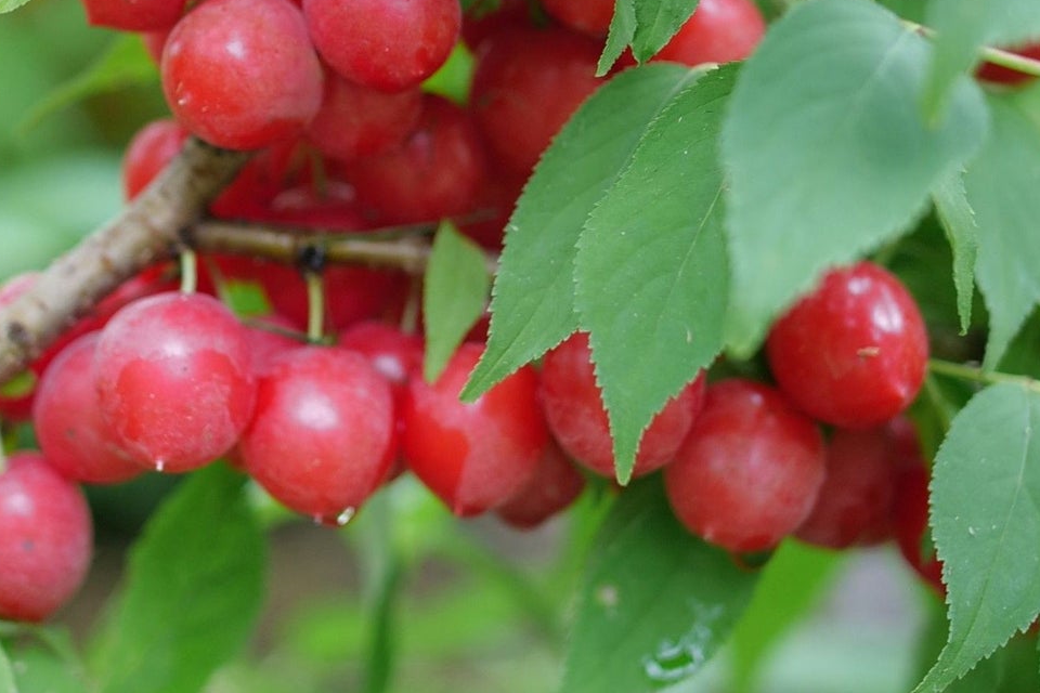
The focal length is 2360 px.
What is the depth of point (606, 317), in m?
0.279
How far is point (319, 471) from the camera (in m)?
0.314
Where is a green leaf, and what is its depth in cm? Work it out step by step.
Location: (660, 263)
Edges: (619, 479), (698, 75)
Size in the image = sqrt((698 - 619)^2 + (479 - 75)^2) = 412 px
Actual size ≈ 4.9 cm
Distance from the camera = focal length * actual size / size in the image = 2360 * 4.9 / 412 = 28.1 cm
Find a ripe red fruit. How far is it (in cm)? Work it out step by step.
Location: (174, 380)
Edges: (168, 295), (182, 471)
Size in the image = sqrt((182 - 168)^2 + (471 - 295)^2) = 177 px
Actual size ≈ 2.3 cm
Distance from the camera = focal length * actual size / size in the image = 2360 * 2.3 / 177 = 30.7 cm
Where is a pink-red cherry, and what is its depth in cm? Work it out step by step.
Location: (850, 348)
Edges: (808, 415), (896, 277)
Size in the image = sqrt((896 - 808)^2 + (415 - 277)^2) = 164 px
Actual size ≈ 2.1 cm
Distance from the camera = focal length * actual size / size in the image = 2360 * 2.1 / 164 = 30.2 cm
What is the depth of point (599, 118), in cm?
29.8
